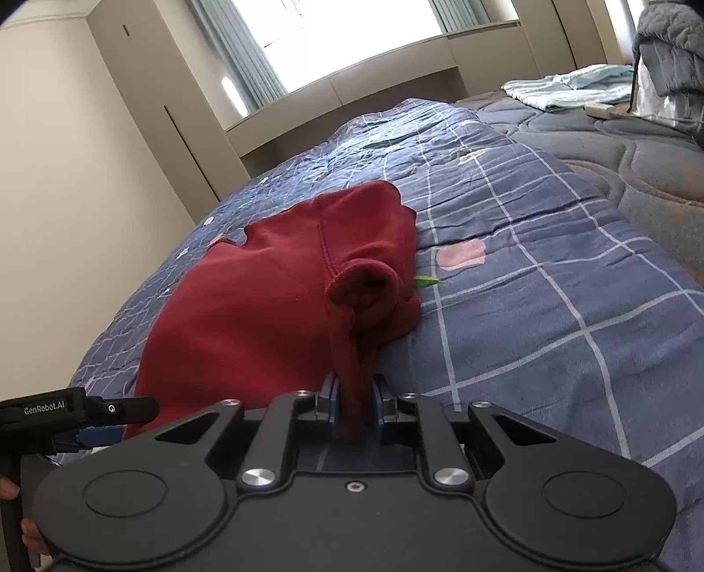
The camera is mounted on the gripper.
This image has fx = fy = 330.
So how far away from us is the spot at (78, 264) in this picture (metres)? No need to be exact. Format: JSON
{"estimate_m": 1.16}

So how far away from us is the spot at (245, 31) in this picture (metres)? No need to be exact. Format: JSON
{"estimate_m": 1.60}

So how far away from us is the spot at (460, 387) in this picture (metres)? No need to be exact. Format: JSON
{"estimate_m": 0.15}

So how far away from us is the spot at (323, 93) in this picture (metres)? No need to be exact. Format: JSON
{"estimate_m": 1.55}

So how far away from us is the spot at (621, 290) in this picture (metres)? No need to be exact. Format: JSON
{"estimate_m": 0.14}

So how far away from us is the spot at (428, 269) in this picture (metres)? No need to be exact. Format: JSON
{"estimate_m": 0.24}

